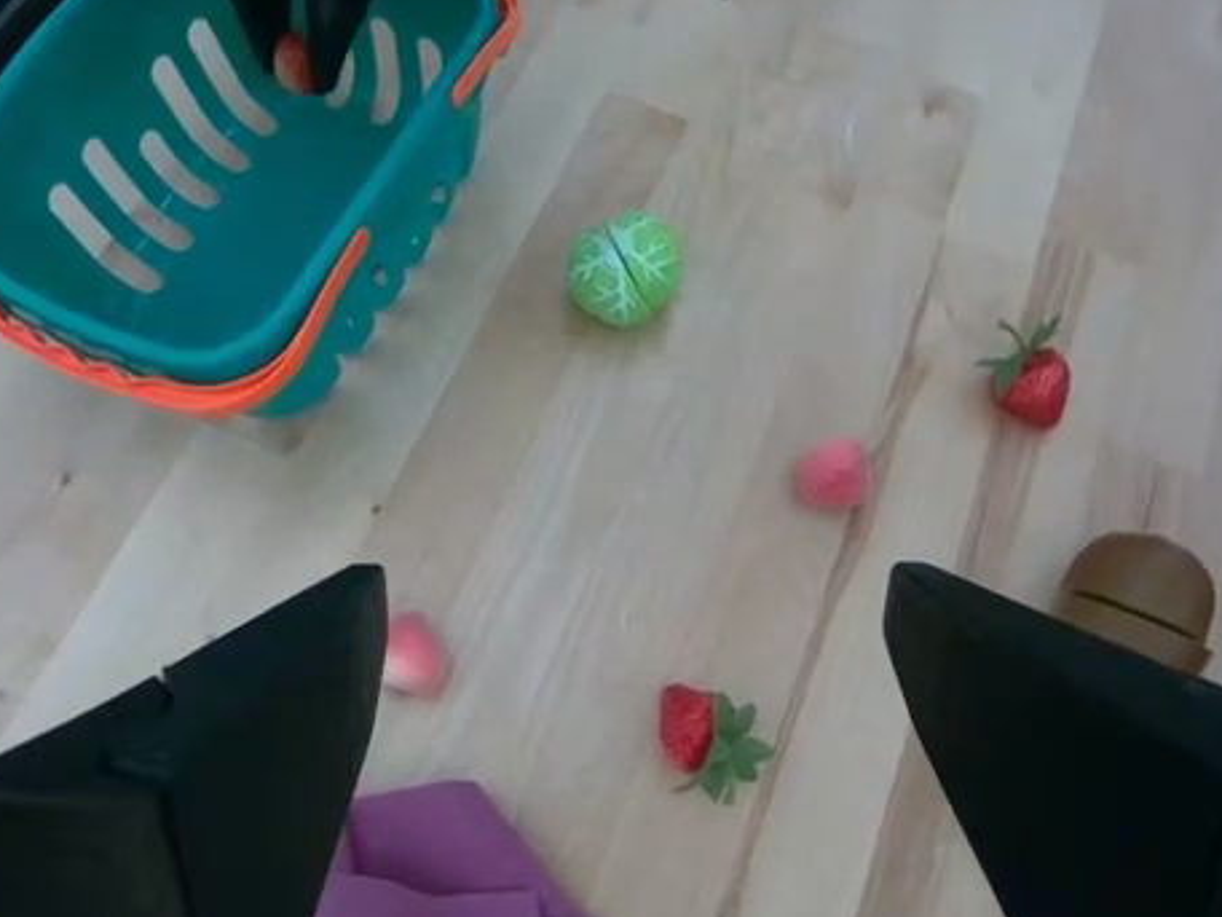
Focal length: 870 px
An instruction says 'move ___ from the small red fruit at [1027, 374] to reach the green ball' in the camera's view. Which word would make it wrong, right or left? right
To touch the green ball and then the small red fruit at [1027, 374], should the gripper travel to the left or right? right
